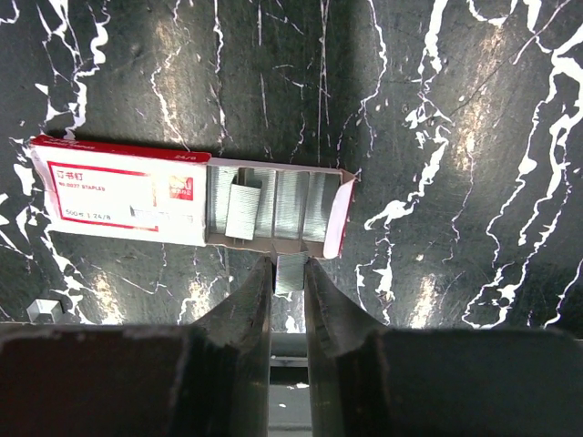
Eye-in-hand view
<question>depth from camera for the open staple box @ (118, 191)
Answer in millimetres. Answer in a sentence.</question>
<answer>The estimated depth of the open staple box @ (118, 191) from the camera is 143 millimetres.</answer>
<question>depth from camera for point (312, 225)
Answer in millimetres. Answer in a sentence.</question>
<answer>The estimated depth of point (312, 225) from the camera is 159 millimetres.</answer>
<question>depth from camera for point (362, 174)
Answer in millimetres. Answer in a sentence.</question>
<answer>The estimated depth of point (362, 174) from the camera is 151 millimetres.</answer>
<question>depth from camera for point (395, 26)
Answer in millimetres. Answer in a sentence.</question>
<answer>The estimated depth of point (395, 26) from the camera is 123 millimetres.</answer>
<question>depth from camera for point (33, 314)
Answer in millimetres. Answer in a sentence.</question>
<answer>The estimated depth of point (33, 314) from the camera is 190 millimetres.</answer>
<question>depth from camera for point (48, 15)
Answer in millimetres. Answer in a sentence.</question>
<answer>The estimated depth of point (48, 15) from the camera is 123 millimetres.</answer>
